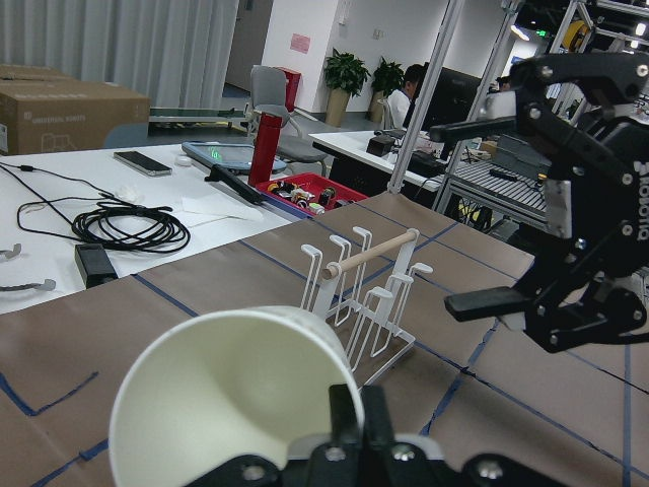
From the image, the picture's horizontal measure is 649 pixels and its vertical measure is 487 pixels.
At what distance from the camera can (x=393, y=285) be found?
0.637 metres

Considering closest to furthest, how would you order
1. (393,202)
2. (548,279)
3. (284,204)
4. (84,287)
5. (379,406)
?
(379,406)
(548,279)
(84,287)
(284,204)
(393,202)

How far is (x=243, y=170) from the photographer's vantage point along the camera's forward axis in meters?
1.438

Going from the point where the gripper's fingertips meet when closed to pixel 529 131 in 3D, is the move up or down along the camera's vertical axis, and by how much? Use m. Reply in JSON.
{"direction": "up", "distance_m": 0.114}

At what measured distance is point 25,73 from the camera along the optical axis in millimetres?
2905

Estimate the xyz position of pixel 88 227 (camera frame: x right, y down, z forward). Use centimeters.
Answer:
(-48.0, -3.6, 94.7)

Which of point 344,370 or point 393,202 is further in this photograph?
point 393,202

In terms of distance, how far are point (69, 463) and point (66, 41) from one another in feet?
12.040

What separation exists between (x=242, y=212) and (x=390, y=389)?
2.364 ft

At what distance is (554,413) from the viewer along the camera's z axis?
699 mm

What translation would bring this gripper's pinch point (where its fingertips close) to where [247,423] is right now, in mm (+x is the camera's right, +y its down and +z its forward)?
(-47, 20, 44)

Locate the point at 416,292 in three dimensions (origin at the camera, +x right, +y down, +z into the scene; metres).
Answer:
(0.175, 0.093, 0.924)

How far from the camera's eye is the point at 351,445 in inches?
4.66

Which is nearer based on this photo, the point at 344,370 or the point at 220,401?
the point at 344,370

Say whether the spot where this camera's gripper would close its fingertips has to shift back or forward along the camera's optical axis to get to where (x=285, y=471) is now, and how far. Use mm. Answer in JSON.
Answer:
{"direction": "back", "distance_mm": 46}

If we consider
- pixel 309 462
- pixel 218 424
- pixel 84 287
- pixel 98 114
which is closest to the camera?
pixel 309 462

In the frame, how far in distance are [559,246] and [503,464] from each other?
18.1 cm

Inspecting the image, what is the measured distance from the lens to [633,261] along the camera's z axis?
25.4 cm

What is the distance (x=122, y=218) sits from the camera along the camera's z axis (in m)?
1.018

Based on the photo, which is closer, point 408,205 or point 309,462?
point 309,462

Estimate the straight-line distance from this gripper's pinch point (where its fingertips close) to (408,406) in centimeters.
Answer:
50.1

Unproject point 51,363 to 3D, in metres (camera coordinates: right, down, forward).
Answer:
(-0.309, 0.132, 0.526)

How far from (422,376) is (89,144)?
111.36 inches

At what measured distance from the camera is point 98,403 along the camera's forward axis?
498 mm

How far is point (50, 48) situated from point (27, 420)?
11.698ft

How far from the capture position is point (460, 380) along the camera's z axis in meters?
0.709

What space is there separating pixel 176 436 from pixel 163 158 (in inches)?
54.25
